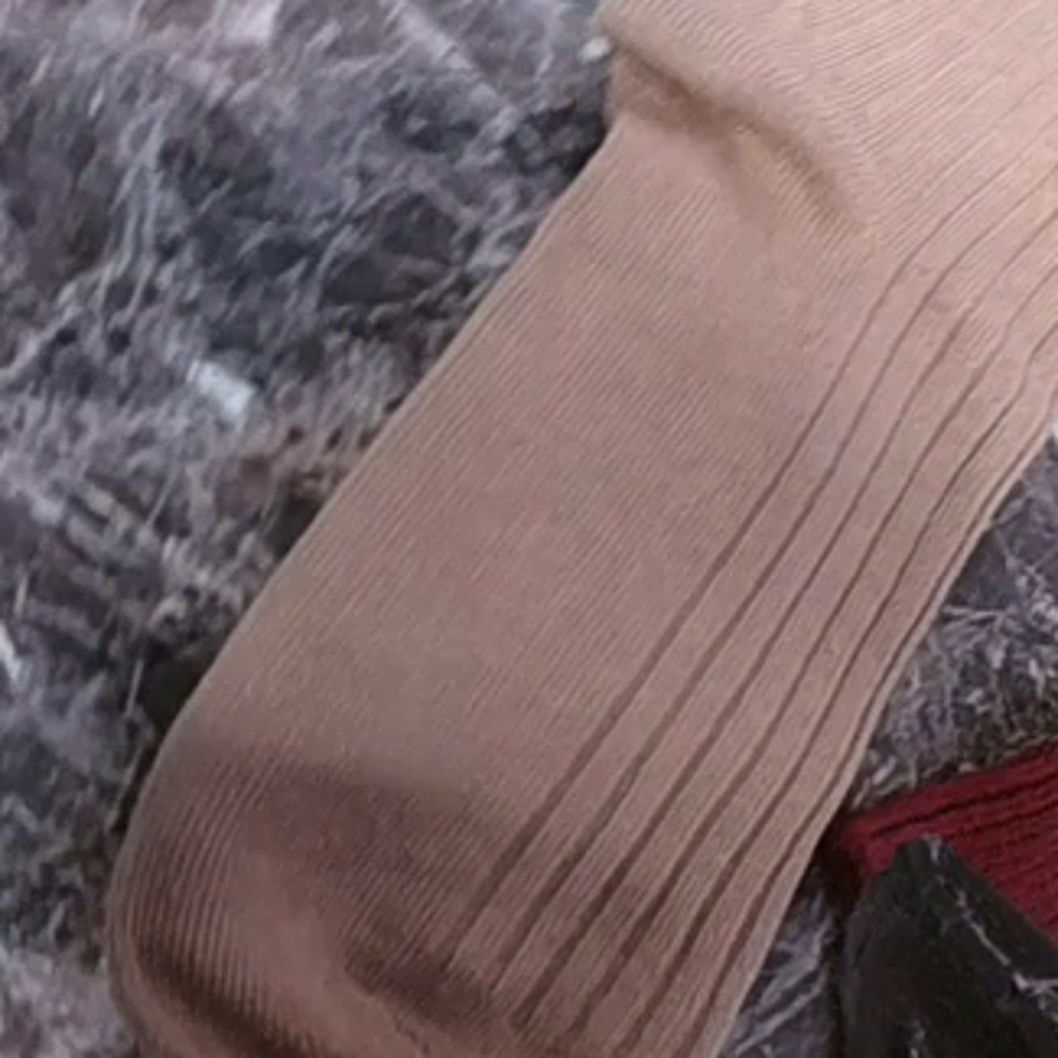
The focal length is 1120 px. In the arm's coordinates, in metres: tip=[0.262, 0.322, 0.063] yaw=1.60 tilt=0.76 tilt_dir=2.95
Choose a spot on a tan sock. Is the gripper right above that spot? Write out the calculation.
Tan sock: at (489, 799)
Spot straight below the gripper: (311, 839)
Error right in the picture ~ 0.022 m
Error up in the picture ~ 0.003 m
Picture right, in the arm's axes = (cos(yaw), sin(yaw)) = (cos(1.60), sin(1.60)) = (-0.029, 1.000)
Picture up, in the arm's axes = (-sin(yaw), cos(yaw)) = (-1.000, -0.029)
Move = error right * picture right + error up * picture up = 0.022 * (-0.029, 1.000) + 0.003 * (-1.000, -0.029) = (-0.004, 0.022) m
Goal = tip + move = (0.262, 0.322) + (-0.004, 0.022) = (0.258, 0.344) m
Distance to move = sqrt((-0.004)**2 + 0.022**2) = 0.022 m
Lined up (within 0.02 m)? 0.022 >= 0.02, so no
